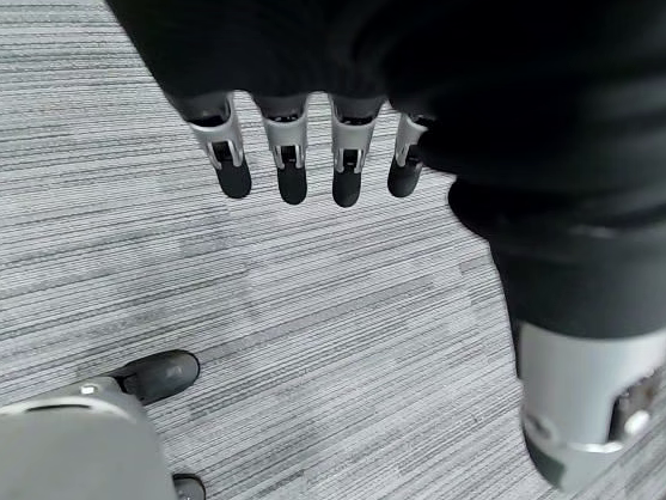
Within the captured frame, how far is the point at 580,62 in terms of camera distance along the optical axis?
0.148ft

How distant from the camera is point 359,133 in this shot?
0.440ft

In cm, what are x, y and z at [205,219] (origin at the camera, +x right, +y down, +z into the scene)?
(-21.4, -4.9, 63.9)

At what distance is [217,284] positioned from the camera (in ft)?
2.042

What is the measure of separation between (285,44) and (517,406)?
94.3 cm

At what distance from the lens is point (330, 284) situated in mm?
698

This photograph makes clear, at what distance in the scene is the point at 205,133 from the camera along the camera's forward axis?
0.130 m

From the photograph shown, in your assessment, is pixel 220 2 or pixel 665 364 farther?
pixel 665 364

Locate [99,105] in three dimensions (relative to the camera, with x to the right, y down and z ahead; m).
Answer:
(-0.364, -0.223, 0.620)

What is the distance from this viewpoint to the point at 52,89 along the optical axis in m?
0.600

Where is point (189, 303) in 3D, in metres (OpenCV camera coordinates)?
(-0.230, 0.087, 0.602)

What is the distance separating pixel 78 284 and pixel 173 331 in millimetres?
147

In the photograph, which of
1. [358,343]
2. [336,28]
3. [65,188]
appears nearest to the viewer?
[336,28]

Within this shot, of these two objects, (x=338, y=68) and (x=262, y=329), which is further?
(x=262, y=329)

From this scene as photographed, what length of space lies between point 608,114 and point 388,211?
74.3 cm

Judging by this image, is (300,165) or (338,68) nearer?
(338,68)

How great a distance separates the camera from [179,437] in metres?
0.555

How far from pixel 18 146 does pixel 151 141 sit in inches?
6.88

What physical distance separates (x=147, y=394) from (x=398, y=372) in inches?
17.27

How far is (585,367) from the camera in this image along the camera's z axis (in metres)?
0.066

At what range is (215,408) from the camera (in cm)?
58.2

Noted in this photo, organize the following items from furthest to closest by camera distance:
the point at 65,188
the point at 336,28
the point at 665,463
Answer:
the point at 665,463, the point at 65,188, the point at 336,28

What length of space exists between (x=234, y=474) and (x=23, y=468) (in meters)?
0.455
